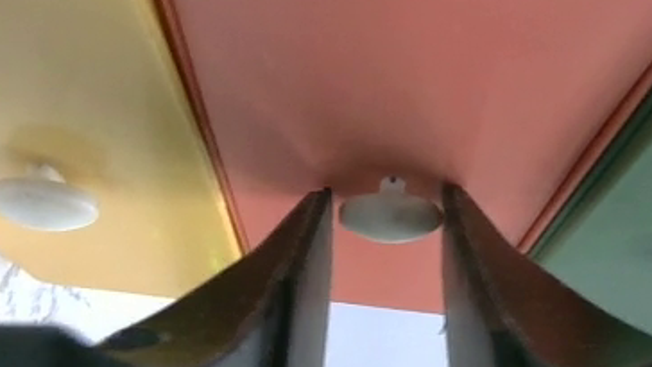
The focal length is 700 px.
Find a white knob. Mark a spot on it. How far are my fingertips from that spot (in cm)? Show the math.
Where the fingertips would meet: at (383, 207), depth: about 14.9 cm
White knob: at (36, 201), depth: about 13.2 cm
Forward = object depth - fingertip depth = 13.2 - 14.9 = -1.7 cm
Right of the fingertips: about -6.6 cm
Down from the fingertips: about -0.3 cm
Total distance = sqrt(forward^2 + right^2 + down^2) = sqrt((-1.7)^2 + (-6.6)^2 + (-0.3)^2) = 6.8 cm
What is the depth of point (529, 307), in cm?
8.5
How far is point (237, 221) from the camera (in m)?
0.162
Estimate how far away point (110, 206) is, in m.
0.150
